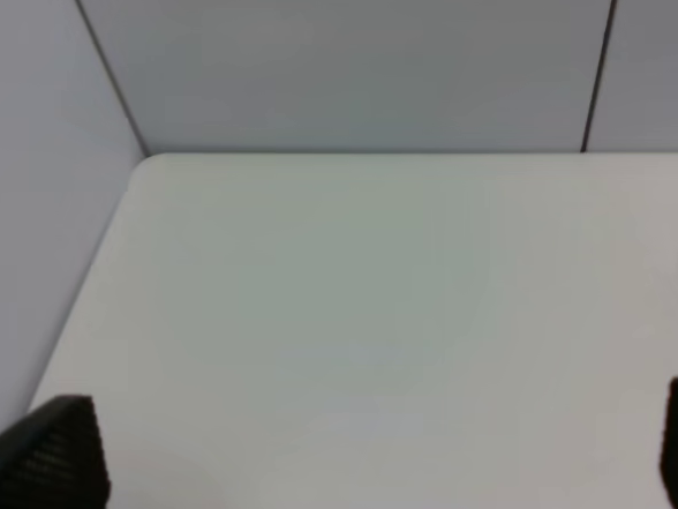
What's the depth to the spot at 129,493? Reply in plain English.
Somewhere near 441 millimeters.

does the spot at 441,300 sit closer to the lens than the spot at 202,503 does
no

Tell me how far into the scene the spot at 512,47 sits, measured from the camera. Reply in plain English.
The depth is 542 millimeters.

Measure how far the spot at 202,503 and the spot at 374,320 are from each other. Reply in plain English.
About 170 millimeters.

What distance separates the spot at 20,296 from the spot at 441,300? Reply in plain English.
Just about 298 millimeters.

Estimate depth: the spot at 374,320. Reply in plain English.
Around 513 millimeters.

